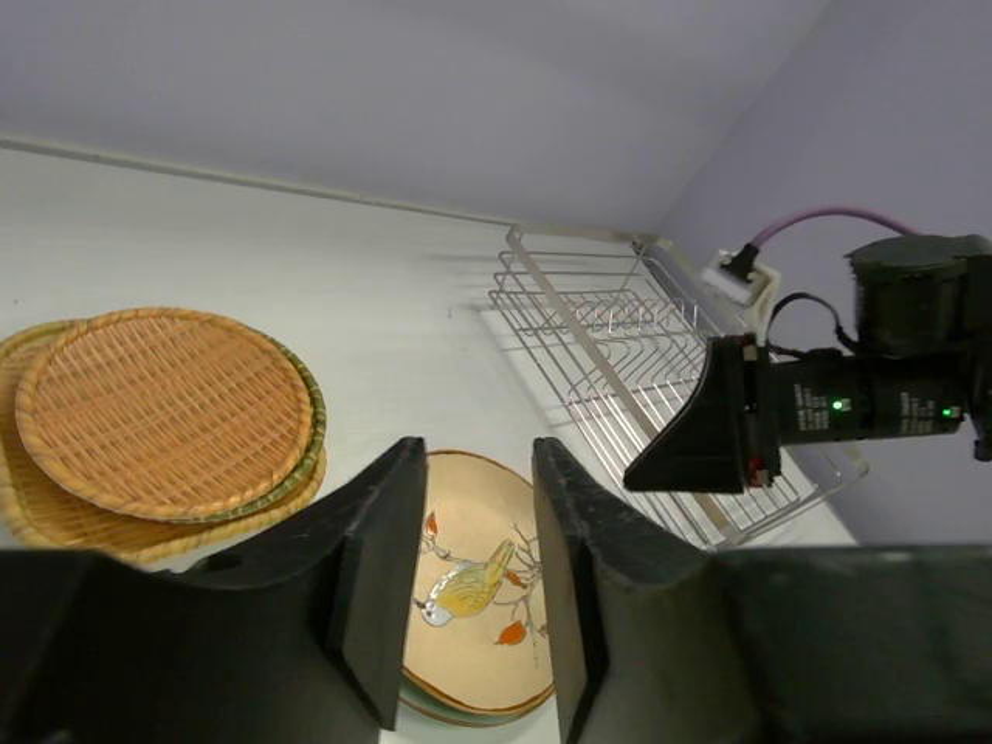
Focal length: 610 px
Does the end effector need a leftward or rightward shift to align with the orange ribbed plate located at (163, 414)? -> left
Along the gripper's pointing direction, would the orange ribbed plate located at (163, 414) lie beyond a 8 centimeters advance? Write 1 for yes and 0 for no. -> 1
